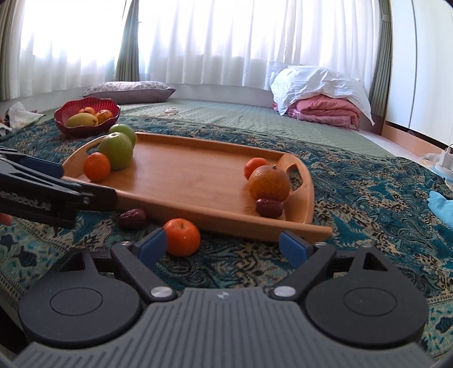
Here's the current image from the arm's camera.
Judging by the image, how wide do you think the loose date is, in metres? 0.020
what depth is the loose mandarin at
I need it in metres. 0.171
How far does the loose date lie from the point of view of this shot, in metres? 0.192
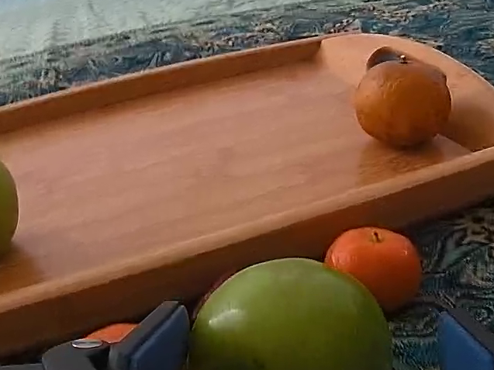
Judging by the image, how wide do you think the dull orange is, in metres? 0.053
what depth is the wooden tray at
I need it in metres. 0.330
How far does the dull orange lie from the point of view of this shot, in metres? 0.298
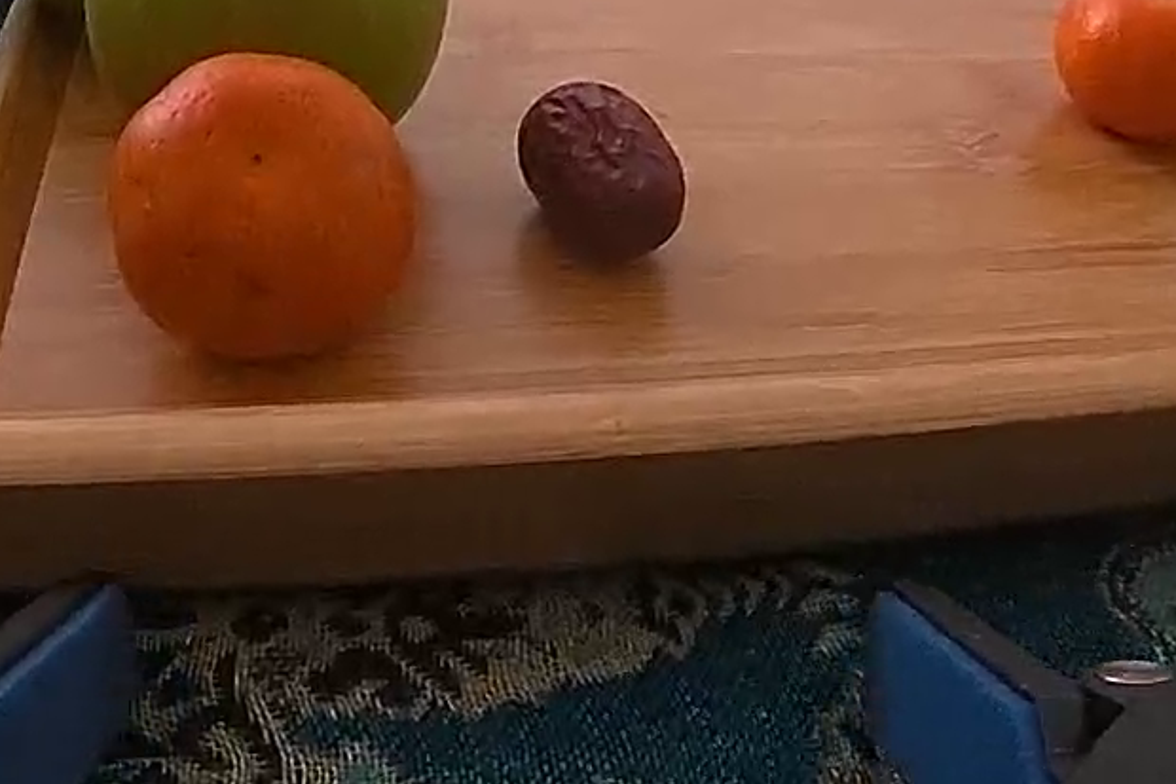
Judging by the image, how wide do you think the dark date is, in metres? 0.022
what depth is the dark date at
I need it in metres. 0.208
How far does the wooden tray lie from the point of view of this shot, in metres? 0.162
